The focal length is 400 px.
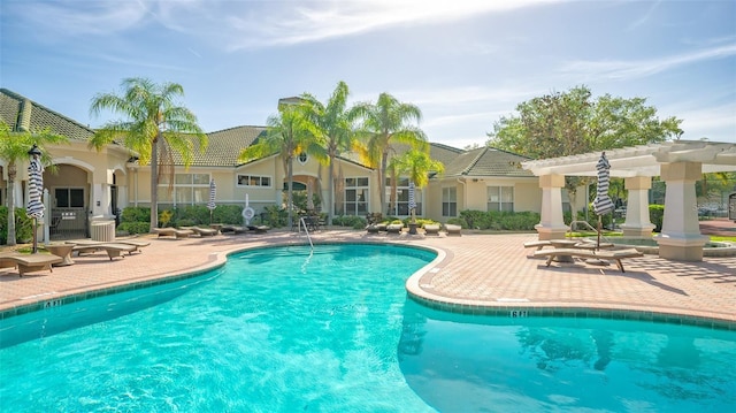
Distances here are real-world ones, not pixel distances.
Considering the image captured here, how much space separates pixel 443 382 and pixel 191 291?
7.31 metres

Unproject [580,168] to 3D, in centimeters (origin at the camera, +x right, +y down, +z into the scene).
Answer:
(842, -151, 1602)

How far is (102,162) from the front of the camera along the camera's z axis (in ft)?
66.8

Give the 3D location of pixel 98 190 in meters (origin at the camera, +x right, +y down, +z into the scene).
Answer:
(-13.51, -0.81, 20.23)

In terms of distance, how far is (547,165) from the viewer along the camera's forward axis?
16828mm

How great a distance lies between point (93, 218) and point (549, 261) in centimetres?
2052

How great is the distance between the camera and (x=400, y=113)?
25281 millimetres

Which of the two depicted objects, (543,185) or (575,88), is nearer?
(543,185)

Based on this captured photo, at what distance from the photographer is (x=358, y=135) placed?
1009 inches

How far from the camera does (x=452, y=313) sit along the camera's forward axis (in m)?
7.75

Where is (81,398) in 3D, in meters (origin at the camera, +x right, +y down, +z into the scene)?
(-3.61, 2.41, 5.07)

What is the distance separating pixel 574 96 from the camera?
29.4 meters

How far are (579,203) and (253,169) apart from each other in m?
23.1

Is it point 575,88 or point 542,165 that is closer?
point 542,165

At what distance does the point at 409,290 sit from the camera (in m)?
8.85

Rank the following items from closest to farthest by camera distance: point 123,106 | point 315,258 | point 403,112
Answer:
1. point 315,258
2. point 123,106
3. point 403,112

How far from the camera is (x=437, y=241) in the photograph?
1923cm

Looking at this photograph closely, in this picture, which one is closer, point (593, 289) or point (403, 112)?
point (593, 289)

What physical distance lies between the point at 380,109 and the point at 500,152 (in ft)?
36.9

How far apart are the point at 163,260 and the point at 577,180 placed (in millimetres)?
24617

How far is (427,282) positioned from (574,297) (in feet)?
10.2

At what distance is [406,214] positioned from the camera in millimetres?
31078

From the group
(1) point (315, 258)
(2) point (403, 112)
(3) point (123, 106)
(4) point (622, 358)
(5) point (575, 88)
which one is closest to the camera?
(4) point (622, 358)
